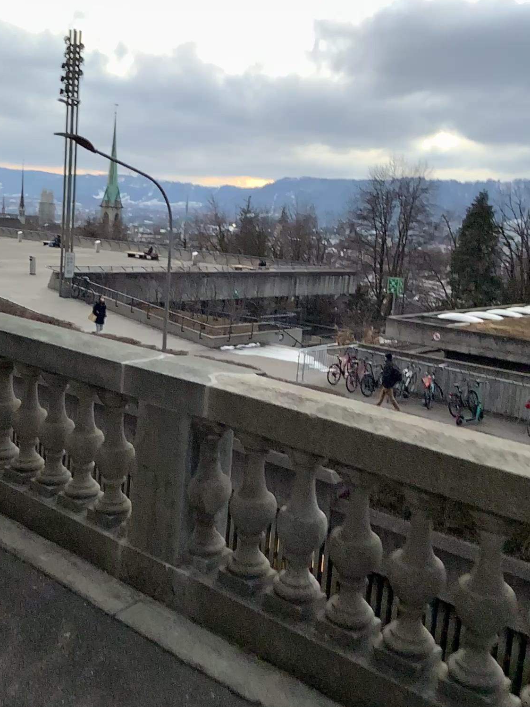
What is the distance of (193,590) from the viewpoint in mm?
3350

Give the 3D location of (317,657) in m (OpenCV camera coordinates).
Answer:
(0.20, 1.16, 2.95)

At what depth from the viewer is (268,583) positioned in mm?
3165

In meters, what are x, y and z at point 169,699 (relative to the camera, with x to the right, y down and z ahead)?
(-0.36, 1.28, 2.85)

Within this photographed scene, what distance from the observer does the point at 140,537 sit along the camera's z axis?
3.55 meters

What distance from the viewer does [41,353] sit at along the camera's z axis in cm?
405

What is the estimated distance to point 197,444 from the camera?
133 inches

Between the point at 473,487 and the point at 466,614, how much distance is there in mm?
479

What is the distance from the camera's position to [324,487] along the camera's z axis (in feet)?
9.69

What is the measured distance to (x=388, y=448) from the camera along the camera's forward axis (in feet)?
8.80

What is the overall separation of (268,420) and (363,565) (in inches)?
25.5

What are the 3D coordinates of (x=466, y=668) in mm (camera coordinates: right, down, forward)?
(677, 1060, 2638)

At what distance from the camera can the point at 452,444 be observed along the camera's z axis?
261 cm

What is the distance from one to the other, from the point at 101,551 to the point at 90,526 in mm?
139

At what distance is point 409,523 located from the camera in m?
2.75
